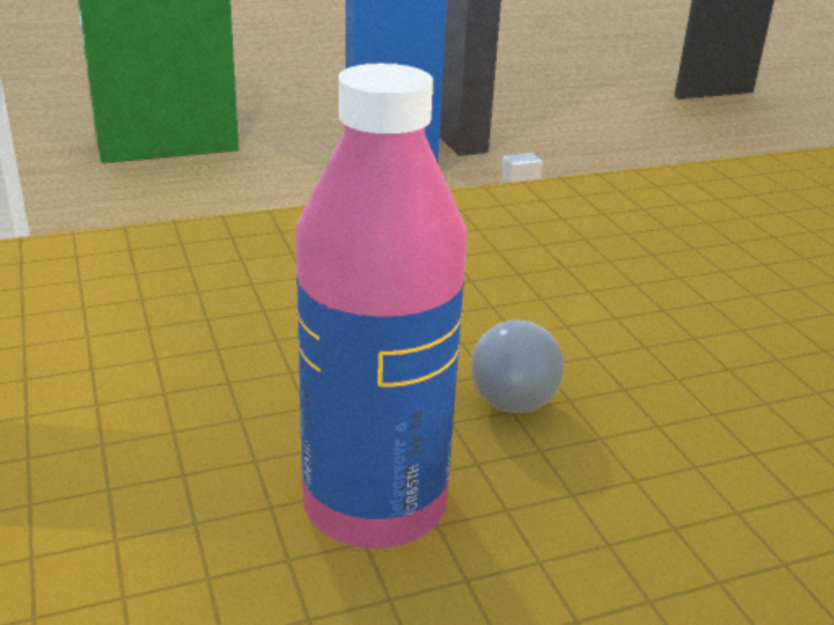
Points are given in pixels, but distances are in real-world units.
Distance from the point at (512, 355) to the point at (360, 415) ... 10.6 cm
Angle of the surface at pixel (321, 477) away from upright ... 0°
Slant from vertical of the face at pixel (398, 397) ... 0°
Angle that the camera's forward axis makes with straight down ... 59°
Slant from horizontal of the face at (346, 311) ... 89°
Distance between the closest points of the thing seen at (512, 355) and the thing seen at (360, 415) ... 4.0 cm
